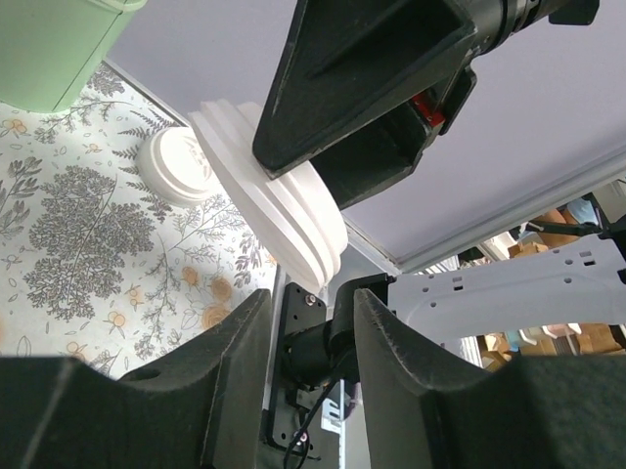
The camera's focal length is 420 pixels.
Q1. What's the distance from my viewpoint to point [512, 191] in inches? A rough figure will do. Answer in JSON.
A1. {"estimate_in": 27}

Q2. Using depth, how far is point [12, 129] from point [170, 362] in inches? A rough figure will do. Answer in JSON.
A2. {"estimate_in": 15}

Q3. depth from camera for point [170, 362]
I need it in inches. A rough figure will do. Answer in JSON.
A3. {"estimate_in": 3}

Q4. Say how far point [576, 117] is from point [344, 81]. I need it in inches. A rough figure will do. Answer in JSON.
A4. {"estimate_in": 23}

